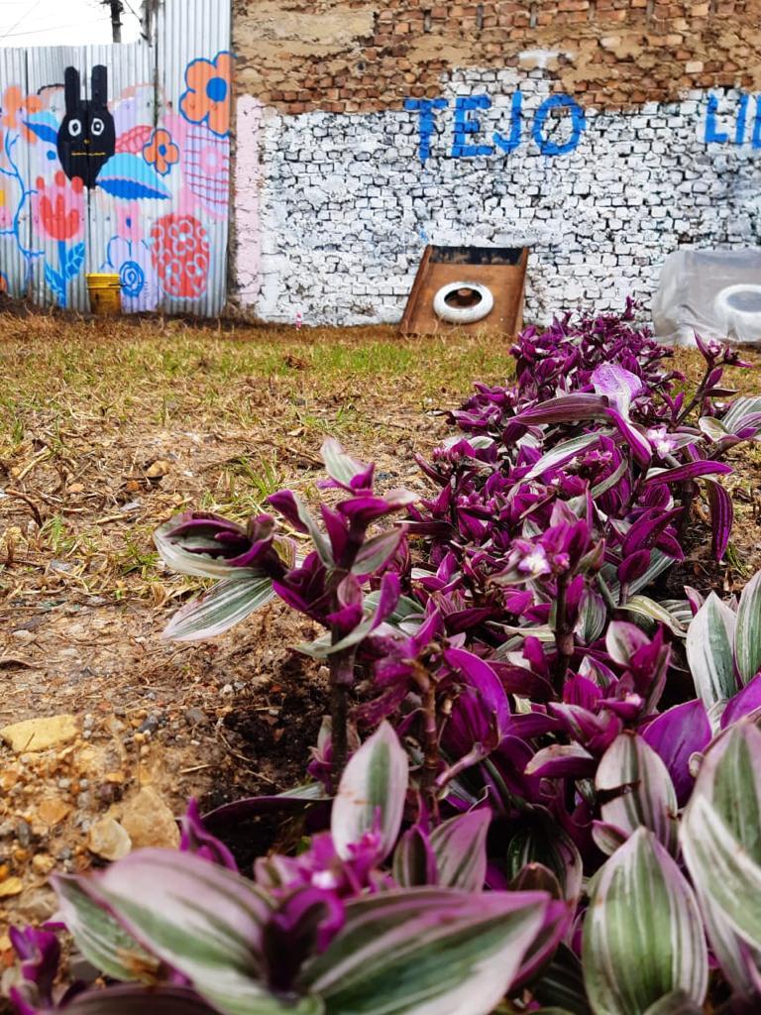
Input: distance from camera to the pale yellow stone at [147, 819]? Roughly is fine.
Output: 67cm.
Input: Estimate how far from the lens the plant stem at [429, 746] is. Roughly is fine.
Output: 62cm.
Input: From the camera, how far is point [638, 761]? Roughly is fine.
Output: 62cm.
Input: Please compare point [68, 582] and the purple tradescantia plant at [289, 577] and say which is nearer to the camera.
Output: The purple tradescantia plant at [289, 577].
Input: I want to know how far point [94, 774] is from the camera. Roughly is fine.
Output: 69cm.
Input: What is the distance between the plant stem at [429, 746] and the purple tradescantia plant at [289, 577], measured point to point? Roughly is fine.
Output: 12cm.
Input: Estimate the camera's range to point [258, 767]. Roughly is fine.
Output: 71cm.
